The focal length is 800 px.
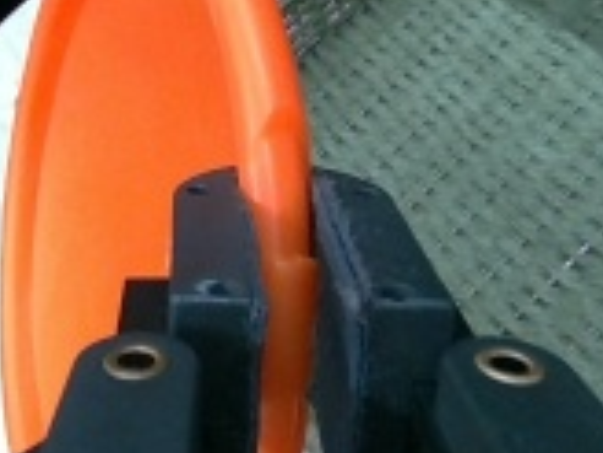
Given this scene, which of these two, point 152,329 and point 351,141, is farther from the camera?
point 351,141

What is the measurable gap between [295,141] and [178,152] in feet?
0.316

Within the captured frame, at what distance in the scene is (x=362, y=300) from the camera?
7.7 centimetres

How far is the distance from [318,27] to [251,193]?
1.194 ft

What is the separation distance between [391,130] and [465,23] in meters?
0.073

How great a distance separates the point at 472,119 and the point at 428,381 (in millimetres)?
346

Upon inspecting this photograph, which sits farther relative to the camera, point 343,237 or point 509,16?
point 509,16

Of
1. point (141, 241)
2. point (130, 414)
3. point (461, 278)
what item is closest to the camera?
point (130, 414)

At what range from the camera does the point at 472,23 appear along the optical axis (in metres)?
0.435

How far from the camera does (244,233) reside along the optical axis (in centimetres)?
8.9

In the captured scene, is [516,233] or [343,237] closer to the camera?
[343,237]

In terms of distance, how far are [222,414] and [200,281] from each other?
0.013 meters

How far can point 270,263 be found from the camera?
0.309 ft

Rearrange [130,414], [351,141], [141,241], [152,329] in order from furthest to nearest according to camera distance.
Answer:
1. [351,141]
2. [141,241]
3. [152,329]
4. [130,414]

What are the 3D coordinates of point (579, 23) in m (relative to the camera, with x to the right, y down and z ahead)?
(0.137, -0.102, 0.415)

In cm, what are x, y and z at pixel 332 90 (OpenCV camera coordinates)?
(1.6, -7.5, 44.2)

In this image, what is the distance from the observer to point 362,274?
0.265 feet

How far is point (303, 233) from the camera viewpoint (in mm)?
97

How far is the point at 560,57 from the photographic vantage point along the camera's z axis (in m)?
0.410

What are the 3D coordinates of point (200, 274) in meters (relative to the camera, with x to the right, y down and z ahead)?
(-0.010, 0.005, 0.080)

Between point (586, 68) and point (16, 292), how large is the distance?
293mm

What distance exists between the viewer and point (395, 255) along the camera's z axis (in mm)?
85

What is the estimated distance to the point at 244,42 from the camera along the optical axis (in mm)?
108
